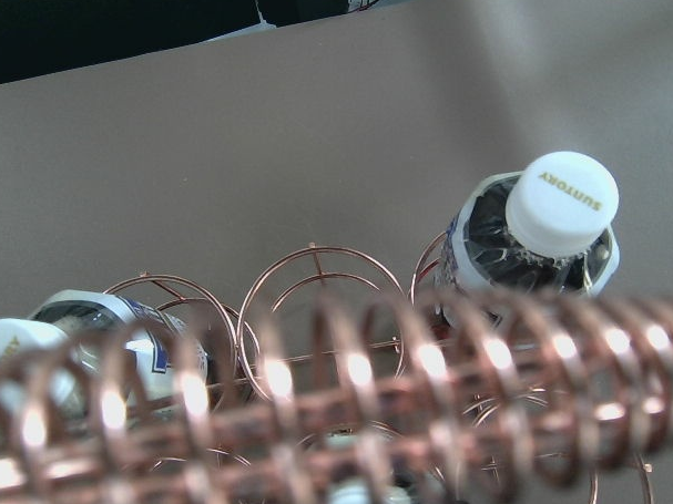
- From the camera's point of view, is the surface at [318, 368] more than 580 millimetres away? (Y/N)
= N
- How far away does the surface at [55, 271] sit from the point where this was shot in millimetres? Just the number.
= 388
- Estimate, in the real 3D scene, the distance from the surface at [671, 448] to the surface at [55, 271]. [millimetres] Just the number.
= 447
